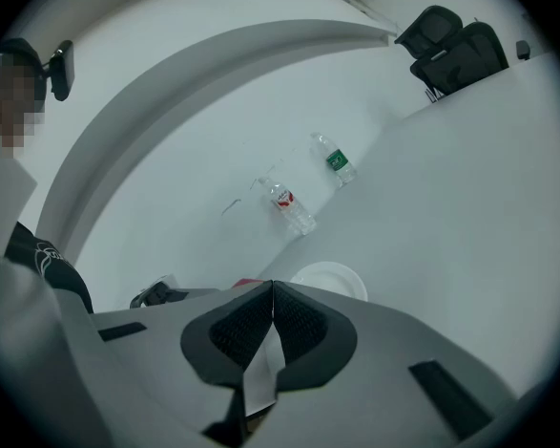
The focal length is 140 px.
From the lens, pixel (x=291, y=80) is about 18.1 inches away.
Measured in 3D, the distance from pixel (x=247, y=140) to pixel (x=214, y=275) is 18.1 inches.
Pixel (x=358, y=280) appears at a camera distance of 7.1 inches.
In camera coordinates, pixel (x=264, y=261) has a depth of 19.0 inches.
